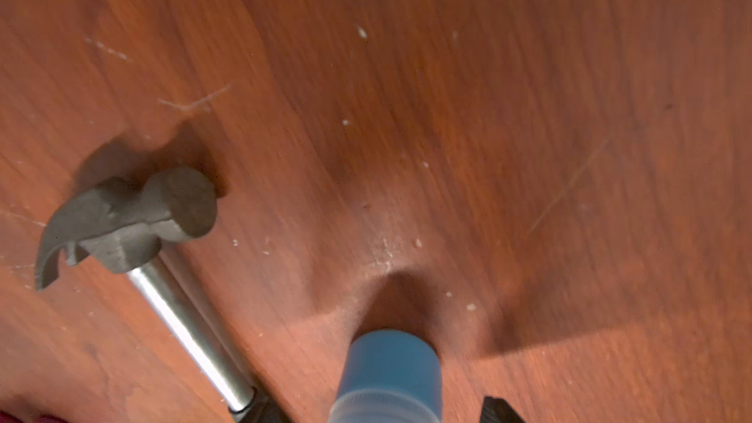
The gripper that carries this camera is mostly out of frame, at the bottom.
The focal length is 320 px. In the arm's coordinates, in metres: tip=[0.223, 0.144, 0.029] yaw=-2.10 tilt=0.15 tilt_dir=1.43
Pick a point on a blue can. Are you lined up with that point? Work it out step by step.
Blue can: at (387, 403)
Spot straight below the gripper: (383, 420)
Error right in the image ≈ 0.001 m
Error up in the image ≈ 0.016 m
Image right, in the arm's axes = (cos(yaw), sin(yaw)) = (cos(-2.10), sin(-2.10)) = (-0.505, -0.863)
Image up, in the arm's axes = (-sin(yaw), cos(yaw)) = (0.863, -0.505)
Move = error right × image right + error up × image up = 0.001 × (-0.505, -0.863) + 0.016 × (0.863, -0.505) = (0.013, -0.009) m
Goal = tip + move = (0.223, 0.144) + (0.013, -0.009) = (0.236, 0.135) m
Distance to move = √(0.013² + (-0.009)²) = 0.016 m
Lined up (within 0.02 m)? 0.016 < 0.02, so yes
